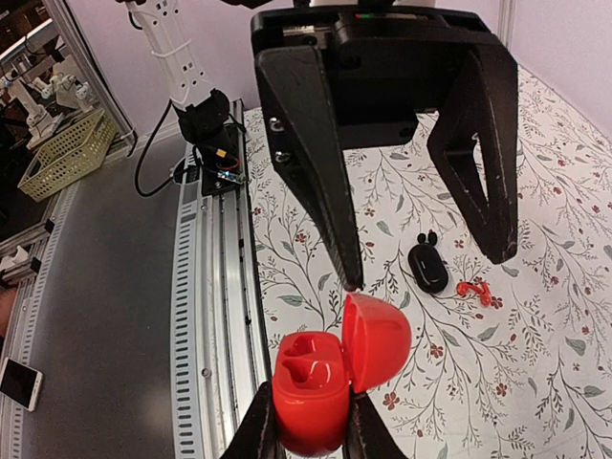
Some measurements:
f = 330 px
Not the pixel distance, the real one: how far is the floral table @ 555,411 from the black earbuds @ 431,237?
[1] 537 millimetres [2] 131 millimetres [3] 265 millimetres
3
